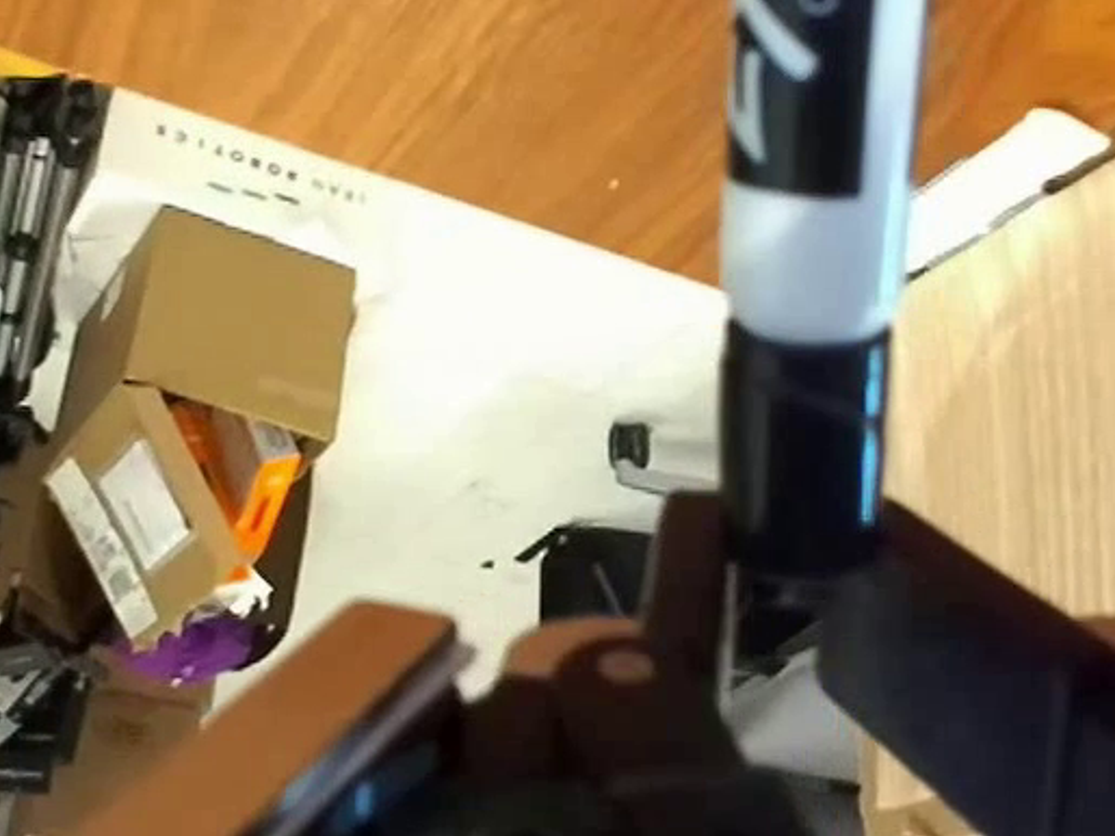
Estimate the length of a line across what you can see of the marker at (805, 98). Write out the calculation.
Actual size ≈ 1.6 cm
Edges: (728, 91), (918, 109)
Size in pixels = √((918 - 728)² + (109 - 91)²) = 191 px
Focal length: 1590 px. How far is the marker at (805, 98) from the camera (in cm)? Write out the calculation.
Depth = focal length · actual size / size in pixels = 1590 · 1.6 / 191 = 13.3 cm
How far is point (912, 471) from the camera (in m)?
0.470
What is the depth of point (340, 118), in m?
0.435
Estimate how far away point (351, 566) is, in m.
2.741
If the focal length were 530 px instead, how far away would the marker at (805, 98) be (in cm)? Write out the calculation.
Depth = focal length · actual size / size in pixels = 530 · 1.6 / 191 = 4.4 cm
